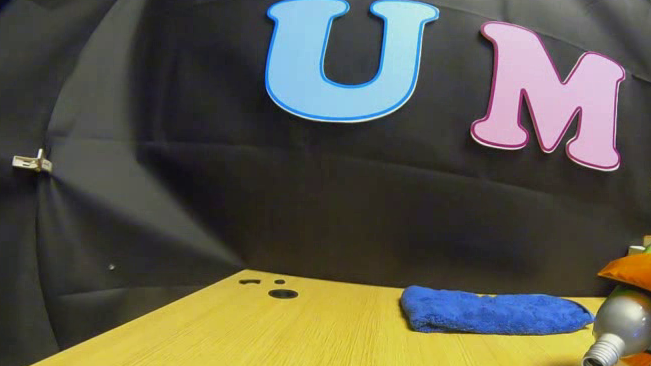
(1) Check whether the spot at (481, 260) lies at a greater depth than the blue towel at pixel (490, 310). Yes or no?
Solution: yes
